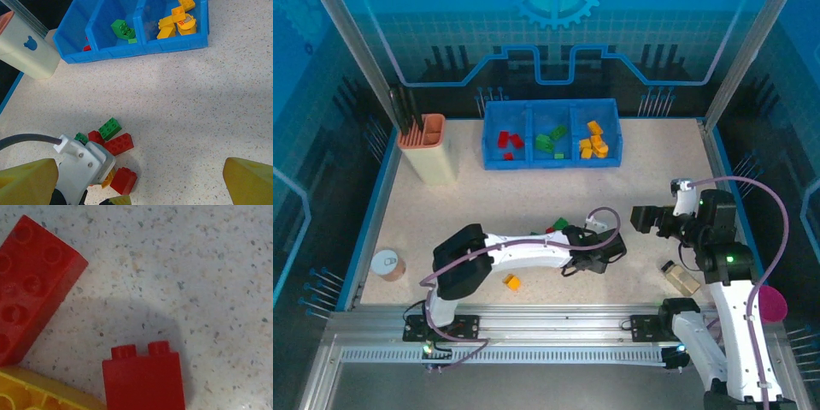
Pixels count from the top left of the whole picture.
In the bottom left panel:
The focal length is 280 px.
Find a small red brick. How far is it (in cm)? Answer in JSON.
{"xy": [145, 397], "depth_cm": 11.2}
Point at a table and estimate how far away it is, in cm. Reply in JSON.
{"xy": [270, 271], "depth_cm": 14.3}
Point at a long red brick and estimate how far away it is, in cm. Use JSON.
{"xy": [16, 289], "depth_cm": 12.5}
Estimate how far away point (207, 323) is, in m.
0.144
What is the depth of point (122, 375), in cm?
11.2
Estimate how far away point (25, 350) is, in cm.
14.1
